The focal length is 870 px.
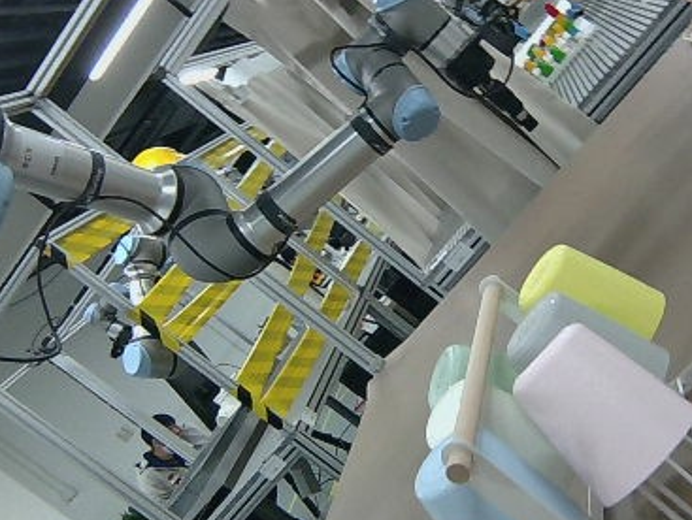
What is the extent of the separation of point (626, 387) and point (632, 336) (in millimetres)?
82

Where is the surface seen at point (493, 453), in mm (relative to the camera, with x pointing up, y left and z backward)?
(-107, -81, -478)

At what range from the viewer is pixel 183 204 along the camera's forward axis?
1395 millimetres

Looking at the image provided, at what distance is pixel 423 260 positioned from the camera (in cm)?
272.9

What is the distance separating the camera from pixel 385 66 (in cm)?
128.5

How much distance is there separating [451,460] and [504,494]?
3.7 cm

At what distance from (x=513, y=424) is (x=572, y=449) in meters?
0.042

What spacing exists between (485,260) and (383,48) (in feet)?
1.770

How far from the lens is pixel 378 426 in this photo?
1.538 meters

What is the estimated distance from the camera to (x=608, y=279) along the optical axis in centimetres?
57.6

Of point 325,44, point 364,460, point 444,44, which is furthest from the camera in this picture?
point 325,44

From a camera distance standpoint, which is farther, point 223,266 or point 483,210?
point 483,210

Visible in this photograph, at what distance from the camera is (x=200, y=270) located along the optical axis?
1.381 m

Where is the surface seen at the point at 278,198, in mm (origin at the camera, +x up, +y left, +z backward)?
(93, 101, -1329)

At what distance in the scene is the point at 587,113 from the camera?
223.0cm

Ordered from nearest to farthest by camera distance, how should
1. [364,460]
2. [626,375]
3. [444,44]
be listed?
1. [626,375]
2. [444,44]
3. [364,460]

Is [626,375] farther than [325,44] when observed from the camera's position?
No

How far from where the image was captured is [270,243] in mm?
1354

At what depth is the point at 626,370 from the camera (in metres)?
0.466

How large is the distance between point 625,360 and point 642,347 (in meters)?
0.062

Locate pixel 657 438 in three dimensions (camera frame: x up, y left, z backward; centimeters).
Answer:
(-9.4, -16.3, -44.7)

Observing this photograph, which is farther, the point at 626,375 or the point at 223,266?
the point at 223,266

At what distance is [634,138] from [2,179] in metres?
0.910
